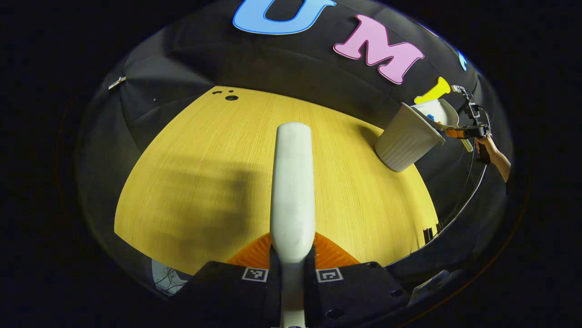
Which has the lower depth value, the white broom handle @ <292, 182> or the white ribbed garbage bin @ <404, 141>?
the white broom handle
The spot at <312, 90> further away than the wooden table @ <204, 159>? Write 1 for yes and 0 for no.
1
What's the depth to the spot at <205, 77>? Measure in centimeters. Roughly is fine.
46 centimeters
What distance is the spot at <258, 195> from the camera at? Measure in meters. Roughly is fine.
0.27 meters
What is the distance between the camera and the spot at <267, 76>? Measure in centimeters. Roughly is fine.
50 centimeters
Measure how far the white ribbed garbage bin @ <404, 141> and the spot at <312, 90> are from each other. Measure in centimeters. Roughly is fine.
44 centimeters
